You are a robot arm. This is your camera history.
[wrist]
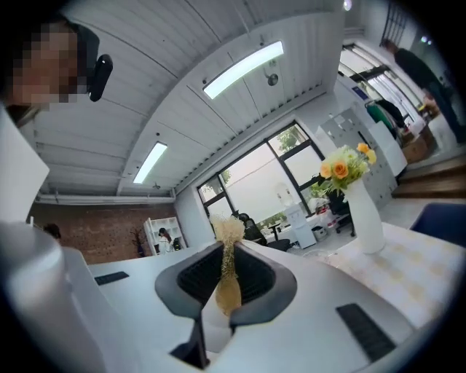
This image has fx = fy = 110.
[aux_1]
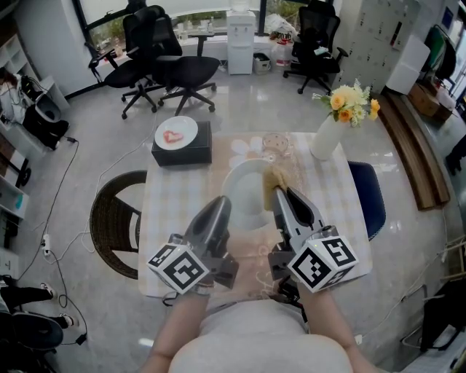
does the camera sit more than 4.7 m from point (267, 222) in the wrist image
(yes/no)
no
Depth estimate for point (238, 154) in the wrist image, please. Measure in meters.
Point (238, 154) in the wrist image sits about 2.85 m away.
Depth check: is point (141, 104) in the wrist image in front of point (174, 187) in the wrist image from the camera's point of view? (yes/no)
yes
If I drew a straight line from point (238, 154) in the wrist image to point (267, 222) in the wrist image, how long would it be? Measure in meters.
Estimated: 1.96 m.
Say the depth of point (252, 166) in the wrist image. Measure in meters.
Estimated at 2.88 m.
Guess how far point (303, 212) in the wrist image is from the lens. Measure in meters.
It's roughly 2.16 m from the lens.
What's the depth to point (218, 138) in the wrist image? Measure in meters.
Depth: 2.48 m.
